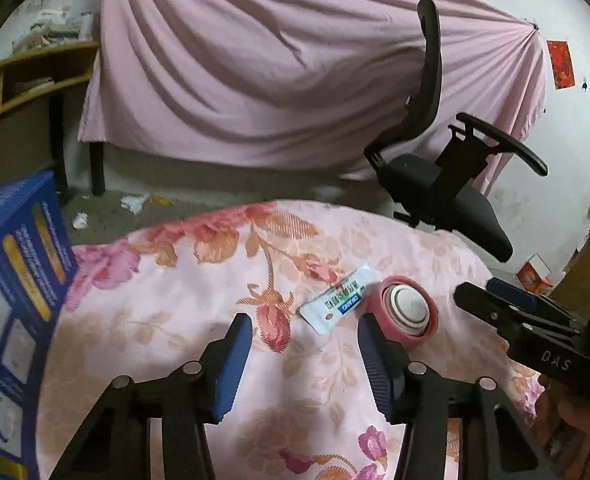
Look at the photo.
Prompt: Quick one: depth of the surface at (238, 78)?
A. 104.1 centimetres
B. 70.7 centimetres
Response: B. 70.7 centimetres

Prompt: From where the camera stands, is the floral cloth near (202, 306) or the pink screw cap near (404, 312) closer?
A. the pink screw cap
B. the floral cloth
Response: B. the floral cloth

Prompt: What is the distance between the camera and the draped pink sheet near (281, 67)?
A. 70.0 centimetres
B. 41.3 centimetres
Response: A. 70.0 centimetres

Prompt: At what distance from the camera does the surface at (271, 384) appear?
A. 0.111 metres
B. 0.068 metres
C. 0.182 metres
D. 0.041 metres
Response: A. 0.111 metres

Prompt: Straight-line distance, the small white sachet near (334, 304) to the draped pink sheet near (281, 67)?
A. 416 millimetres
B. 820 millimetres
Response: B. 820 millimetres

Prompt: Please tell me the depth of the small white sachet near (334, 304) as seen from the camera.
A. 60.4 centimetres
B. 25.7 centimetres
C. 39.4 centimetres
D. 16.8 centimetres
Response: D. 16.8 centimetres

